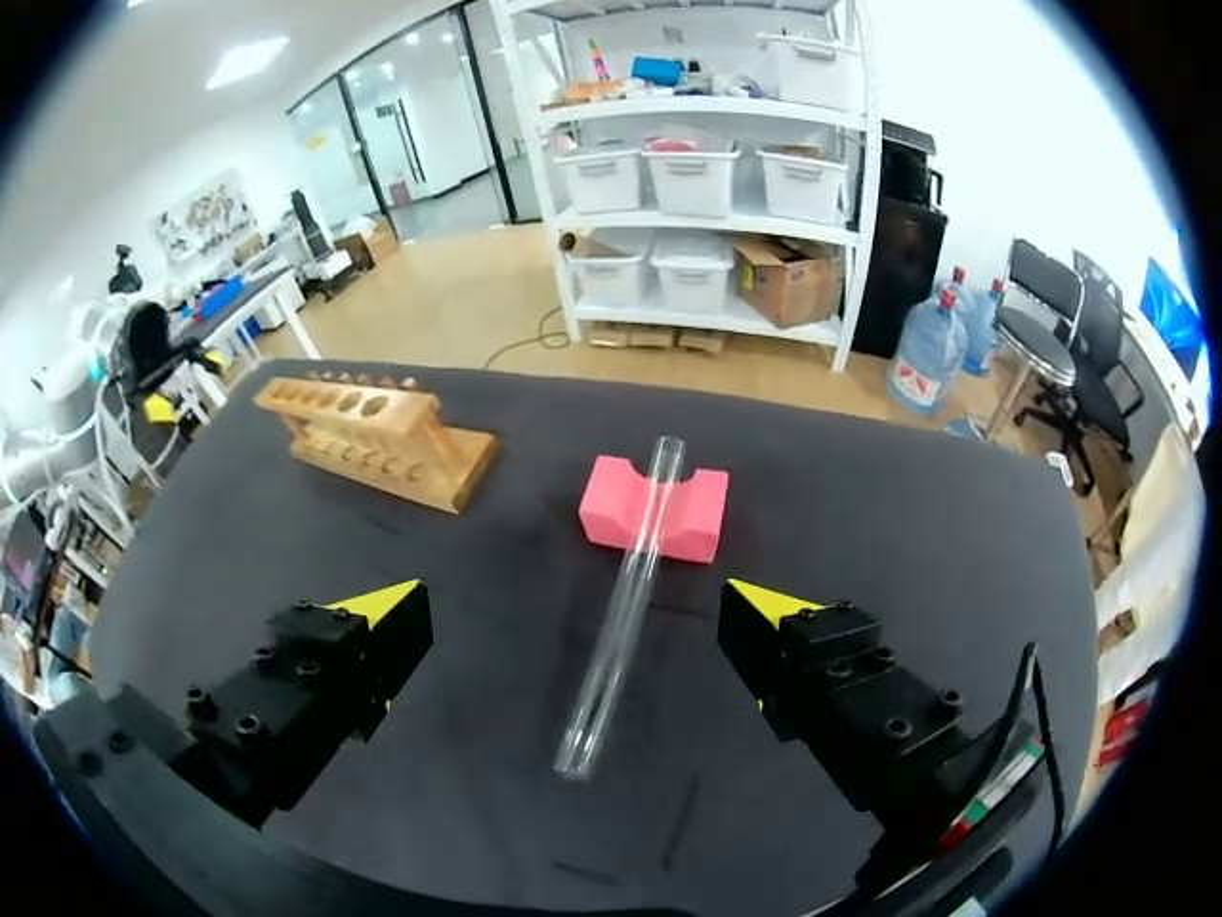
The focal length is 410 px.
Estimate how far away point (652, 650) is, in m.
0.197
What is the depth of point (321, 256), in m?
2.926
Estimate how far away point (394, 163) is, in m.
3.200
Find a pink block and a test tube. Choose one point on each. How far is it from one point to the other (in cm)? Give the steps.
Pink block: pixel (699, 512), depth ≈ 20.8 cm
Test tube: pixel (619, 614), depth ≈ 21.5 cm
Gap in the image plane ≈ 7.3 cm
Depth gap = 21.5 − 20.8 = 0.7 cm
Straight-line distance = √(gap in the image plane² + depth gap²) = √(7.3² + 0.7²) = 7.3 cm
